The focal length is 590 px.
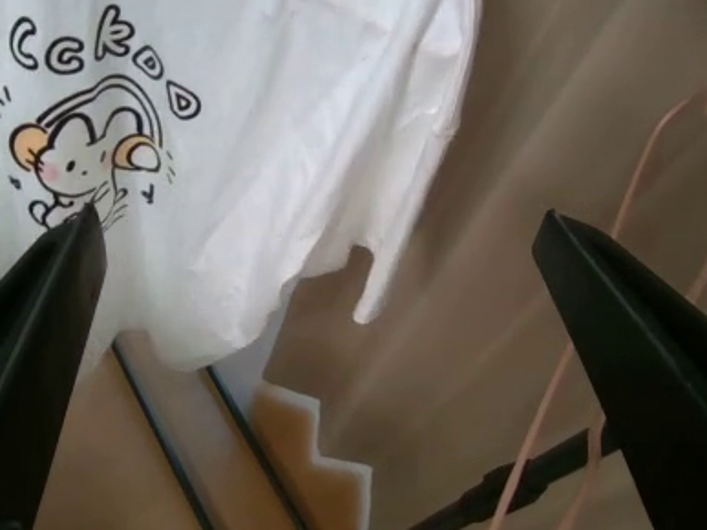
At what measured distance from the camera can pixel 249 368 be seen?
1.292 m

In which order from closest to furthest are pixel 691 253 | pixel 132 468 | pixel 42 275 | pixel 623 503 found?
pixel 42 275, pixel 691 253, pixel 623 503, pixel 132 468

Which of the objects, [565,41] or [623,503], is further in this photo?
[623,503]

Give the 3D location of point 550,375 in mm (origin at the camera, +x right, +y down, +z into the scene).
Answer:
(207, 117, 663)

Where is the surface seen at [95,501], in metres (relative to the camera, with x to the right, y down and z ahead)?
(-0.479, 0.442, 1.053)

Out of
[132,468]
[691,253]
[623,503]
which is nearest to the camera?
[691,253]

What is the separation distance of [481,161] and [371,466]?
0.785 meters

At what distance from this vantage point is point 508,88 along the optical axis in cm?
58.6

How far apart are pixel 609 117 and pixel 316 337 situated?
67.9cm

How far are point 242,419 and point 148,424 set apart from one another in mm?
189

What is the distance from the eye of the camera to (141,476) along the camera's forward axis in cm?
110.4

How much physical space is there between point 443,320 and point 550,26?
1.238 ft

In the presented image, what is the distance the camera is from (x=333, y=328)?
3.418 ft

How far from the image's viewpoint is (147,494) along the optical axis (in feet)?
3.571

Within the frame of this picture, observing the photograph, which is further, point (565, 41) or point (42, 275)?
point (565, 41)

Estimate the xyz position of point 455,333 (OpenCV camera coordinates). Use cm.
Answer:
(13.0, 8.9, 79.4)

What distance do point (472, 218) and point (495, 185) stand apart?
0.055 m

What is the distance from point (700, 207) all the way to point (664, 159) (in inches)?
1.79

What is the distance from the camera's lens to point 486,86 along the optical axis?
60.8 centimetres

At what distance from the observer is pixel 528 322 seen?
71.2 centimetres

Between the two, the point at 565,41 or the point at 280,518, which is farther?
the point at 280,518

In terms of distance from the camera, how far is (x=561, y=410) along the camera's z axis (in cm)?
64.8

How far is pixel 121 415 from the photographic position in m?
1.151
